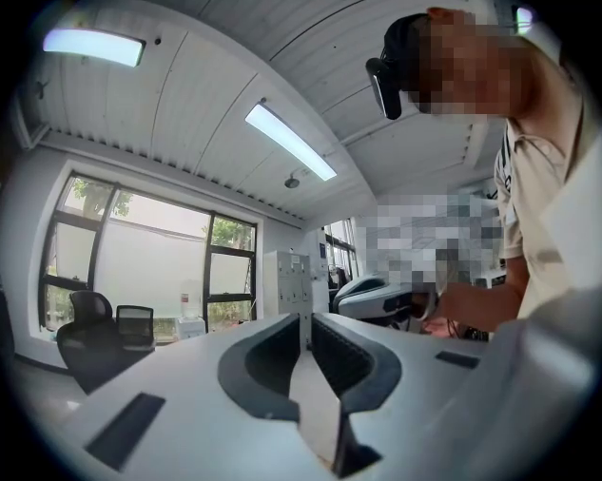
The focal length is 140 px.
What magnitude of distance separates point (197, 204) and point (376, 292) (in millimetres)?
2839

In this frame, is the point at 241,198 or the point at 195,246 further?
the point at 241,198

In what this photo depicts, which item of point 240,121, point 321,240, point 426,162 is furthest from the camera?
point 321,240

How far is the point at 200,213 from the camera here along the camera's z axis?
2.282 meters

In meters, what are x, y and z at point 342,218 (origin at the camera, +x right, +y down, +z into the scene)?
(0.926, -0.496, 3.067)

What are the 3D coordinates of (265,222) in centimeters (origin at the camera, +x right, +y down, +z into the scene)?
(-74.6, -37.3, 296.8)

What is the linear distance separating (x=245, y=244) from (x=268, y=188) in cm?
123.0

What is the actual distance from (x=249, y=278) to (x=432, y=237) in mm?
5236

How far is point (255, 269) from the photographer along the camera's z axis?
9.142 ft

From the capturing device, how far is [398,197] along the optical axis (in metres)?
2.354

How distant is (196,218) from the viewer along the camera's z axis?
2.214 m

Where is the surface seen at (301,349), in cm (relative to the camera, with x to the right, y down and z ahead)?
(1.3, 200.1, 224.8)

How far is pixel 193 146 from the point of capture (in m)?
1.401

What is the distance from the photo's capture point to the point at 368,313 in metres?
0.156

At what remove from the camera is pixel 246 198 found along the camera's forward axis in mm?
2577

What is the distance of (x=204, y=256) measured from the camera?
2.157 metres

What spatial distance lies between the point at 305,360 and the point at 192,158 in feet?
11.619

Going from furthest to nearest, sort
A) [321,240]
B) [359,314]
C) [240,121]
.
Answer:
[321,240], [240,121], [359,314]

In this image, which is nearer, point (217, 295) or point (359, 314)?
point (359, 314)

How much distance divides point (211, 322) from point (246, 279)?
1.013 meters

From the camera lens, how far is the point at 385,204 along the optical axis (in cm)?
249.9

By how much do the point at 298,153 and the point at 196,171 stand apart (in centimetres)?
167.5

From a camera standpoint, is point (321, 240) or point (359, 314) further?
point (321, 240)
